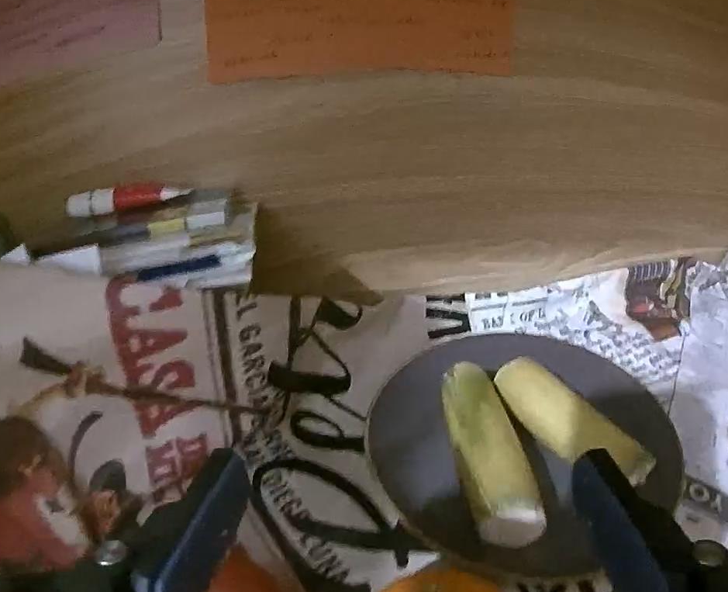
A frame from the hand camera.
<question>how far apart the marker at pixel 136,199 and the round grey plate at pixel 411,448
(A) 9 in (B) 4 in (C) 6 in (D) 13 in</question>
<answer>A</answer>
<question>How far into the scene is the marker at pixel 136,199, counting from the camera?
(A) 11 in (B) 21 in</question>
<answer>A</answer>
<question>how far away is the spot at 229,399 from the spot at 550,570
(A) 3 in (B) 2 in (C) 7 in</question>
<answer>C</answer>
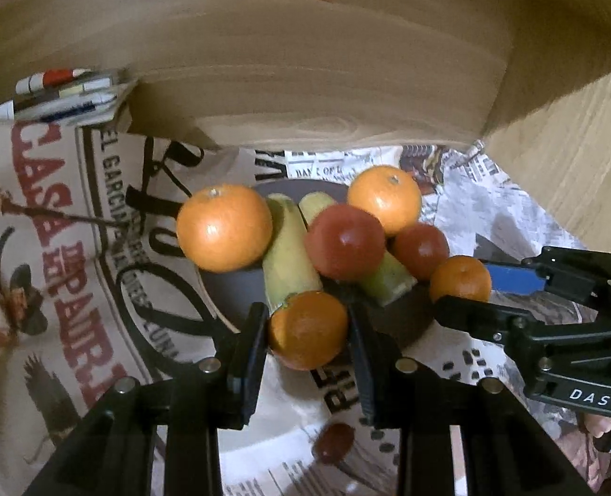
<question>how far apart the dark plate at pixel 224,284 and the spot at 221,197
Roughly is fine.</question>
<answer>2 in</answer>
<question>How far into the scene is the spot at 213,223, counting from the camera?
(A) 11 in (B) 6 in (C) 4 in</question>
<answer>B</answer>
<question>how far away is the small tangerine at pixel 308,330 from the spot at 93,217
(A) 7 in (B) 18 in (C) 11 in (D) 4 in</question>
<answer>A</answer>
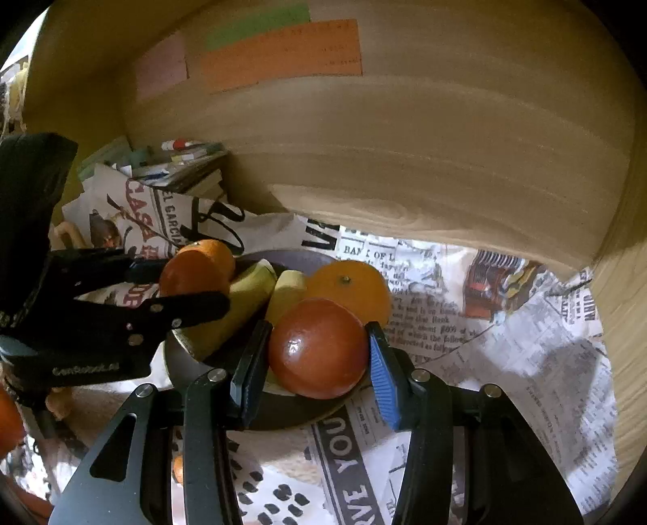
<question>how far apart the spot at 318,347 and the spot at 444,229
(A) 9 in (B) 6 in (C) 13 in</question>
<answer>A</answer>
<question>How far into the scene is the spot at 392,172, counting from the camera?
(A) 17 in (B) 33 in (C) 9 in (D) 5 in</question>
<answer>C</answer>
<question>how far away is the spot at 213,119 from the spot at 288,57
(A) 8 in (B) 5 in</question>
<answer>B</answer>
